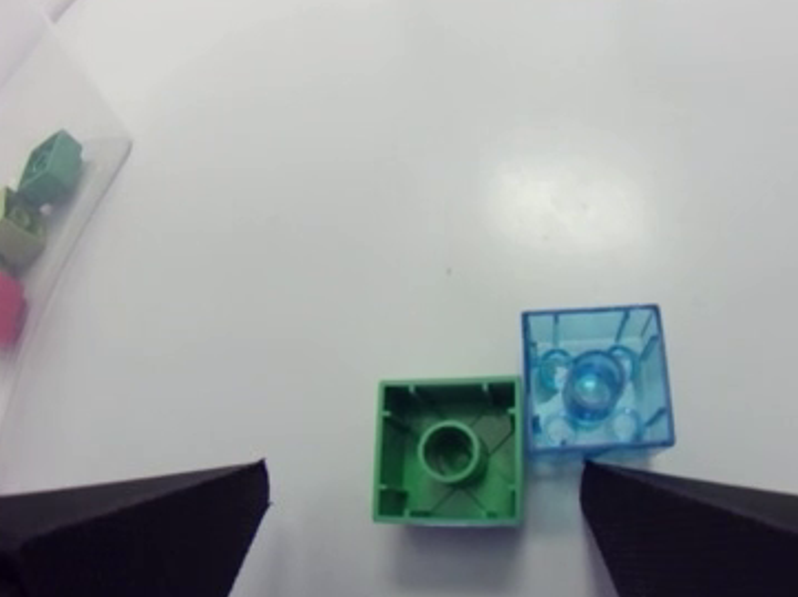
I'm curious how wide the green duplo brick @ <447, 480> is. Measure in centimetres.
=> About 3.3 cm across.
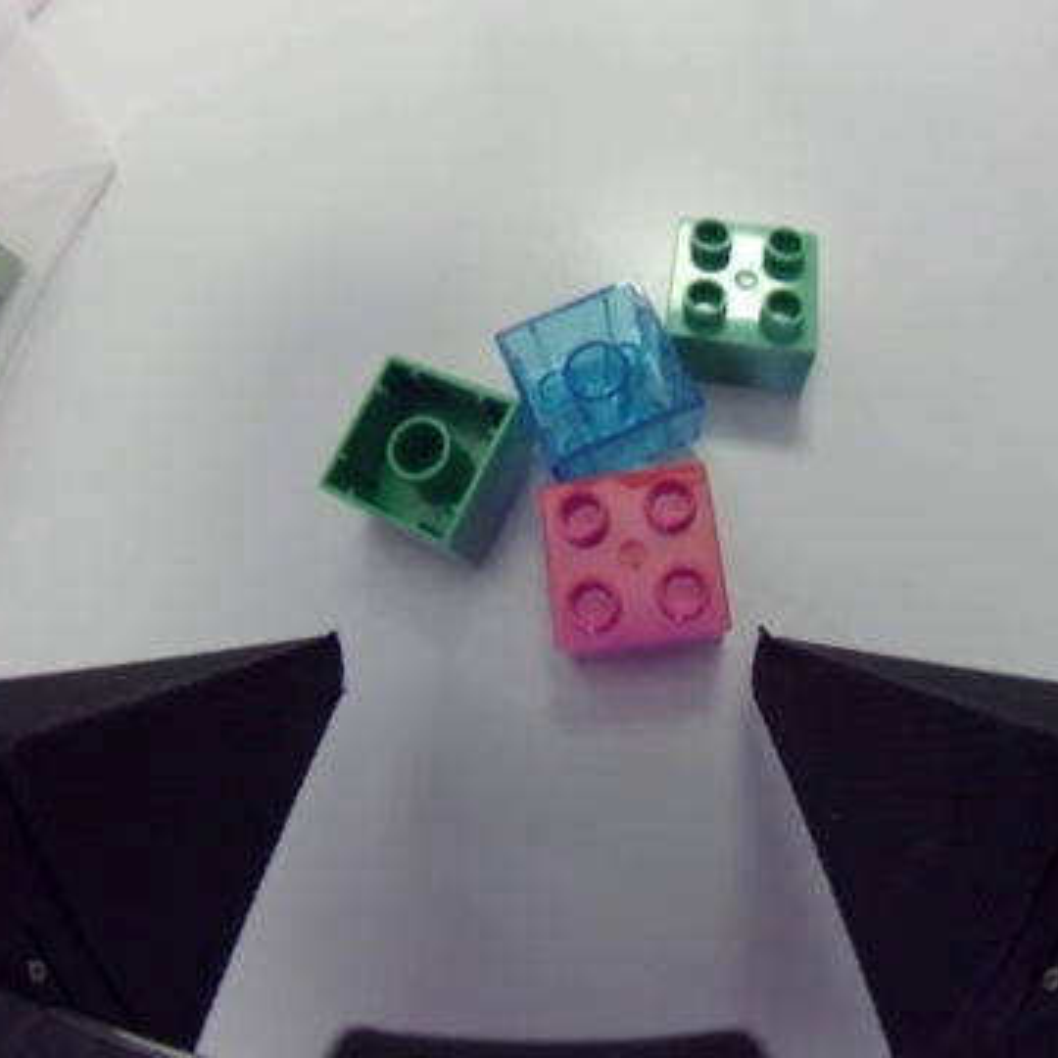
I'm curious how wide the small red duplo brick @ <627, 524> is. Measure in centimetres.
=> About 3.1 cm across.
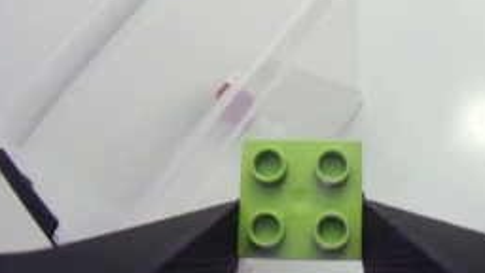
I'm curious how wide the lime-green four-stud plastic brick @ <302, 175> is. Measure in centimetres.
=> About 2.9 cm across.
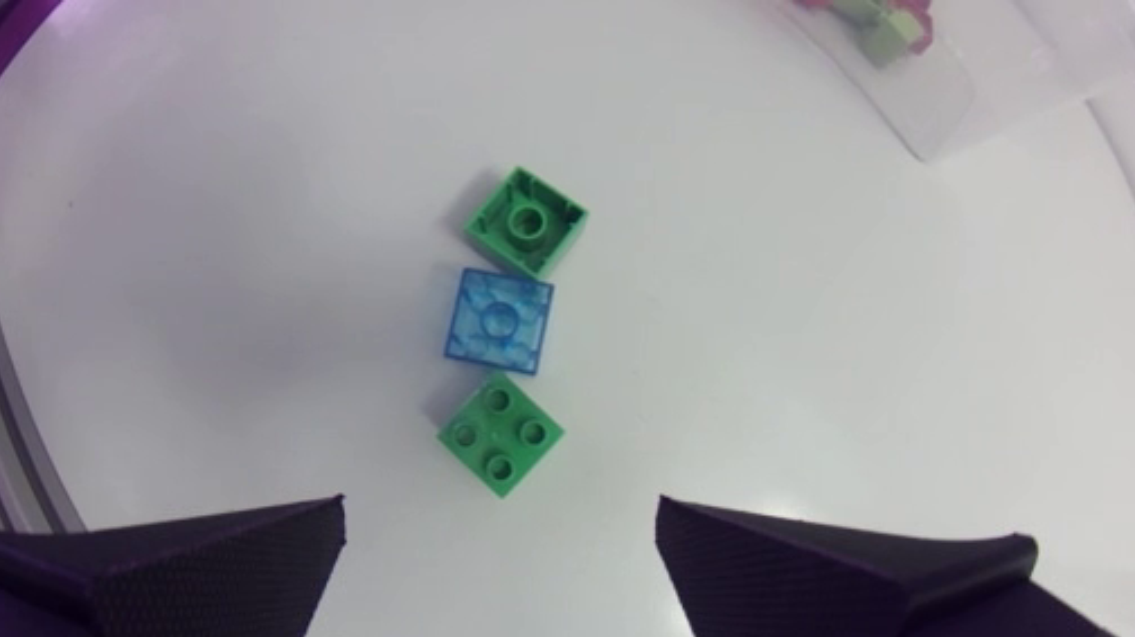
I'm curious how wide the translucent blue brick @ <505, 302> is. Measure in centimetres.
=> About 3.1 cm across.
